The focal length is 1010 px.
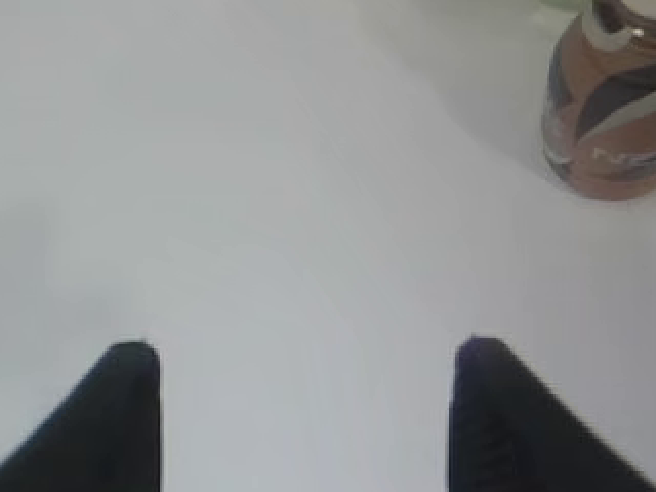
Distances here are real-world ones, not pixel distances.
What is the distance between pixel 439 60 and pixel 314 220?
92 millimetres

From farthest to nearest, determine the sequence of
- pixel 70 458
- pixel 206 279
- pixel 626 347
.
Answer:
pixel 206 279
pixel 626 347
pixel 70 458

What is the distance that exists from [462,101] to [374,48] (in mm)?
48

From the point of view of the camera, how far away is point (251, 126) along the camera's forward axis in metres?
0.46

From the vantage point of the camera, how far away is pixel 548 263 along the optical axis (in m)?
0.42

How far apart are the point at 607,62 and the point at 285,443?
20.1 centimetres

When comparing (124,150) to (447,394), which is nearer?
(447,394)

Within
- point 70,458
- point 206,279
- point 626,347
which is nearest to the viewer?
point 70,458

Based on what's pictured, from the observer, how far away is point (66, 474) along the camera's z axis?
0.289ft

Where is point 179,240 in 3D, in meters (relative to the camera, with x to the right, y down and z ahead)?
(-0.066, -0.002, 0.449)

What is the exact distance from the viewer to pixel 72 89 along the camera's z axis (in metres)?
0.48

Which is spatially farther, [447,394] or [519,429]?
[447,394]

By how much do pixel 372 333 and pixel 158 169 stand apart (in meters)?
0.12

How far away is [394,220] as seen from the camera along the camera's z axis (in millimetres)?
437

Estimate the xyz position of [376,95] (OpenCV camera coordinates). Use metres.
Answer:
(0.022, -0.068, 0.452)

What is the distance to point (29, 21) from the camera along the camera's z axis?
489mm

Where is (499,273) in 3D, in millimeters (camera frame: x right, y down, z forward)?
(71, 11, 425)

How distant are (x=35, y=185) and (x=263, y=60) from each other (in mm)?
121

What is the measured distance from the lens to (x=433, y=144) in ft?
1.45

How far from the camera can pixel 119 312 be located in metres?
0.45

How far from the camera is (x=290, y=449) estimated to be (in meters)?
0.42

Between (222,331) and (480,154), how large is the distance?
135 millimetres

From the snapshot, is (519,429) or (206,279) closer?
(519,429)
